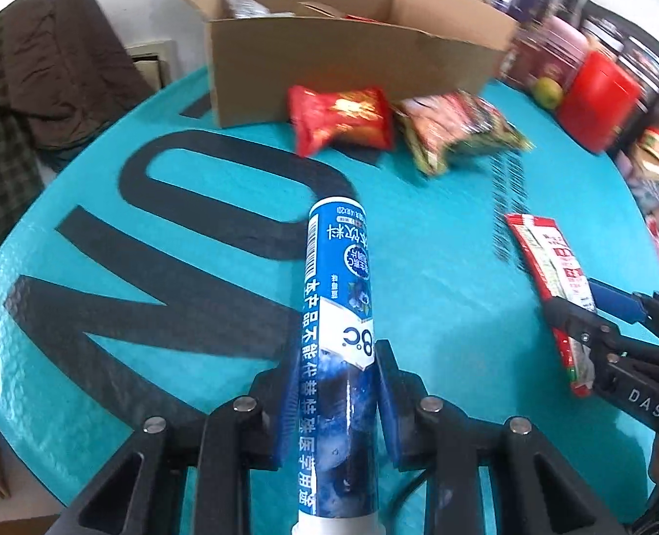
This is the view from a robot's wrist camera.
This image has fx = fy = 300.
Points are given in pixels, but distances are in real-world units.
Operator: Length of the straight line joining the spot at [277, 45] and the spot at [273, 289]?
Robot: 0.150 meters
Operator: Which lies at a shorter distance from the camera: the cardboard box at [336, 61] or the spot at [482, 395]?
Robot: The spot at [482, 395]
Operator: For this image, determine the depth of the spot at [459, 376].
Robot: 0.128 meters
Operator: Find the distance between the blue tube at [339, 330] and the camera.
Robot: 0.105 meters
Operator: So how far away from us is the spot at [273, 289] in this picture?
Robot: 0.140 meters
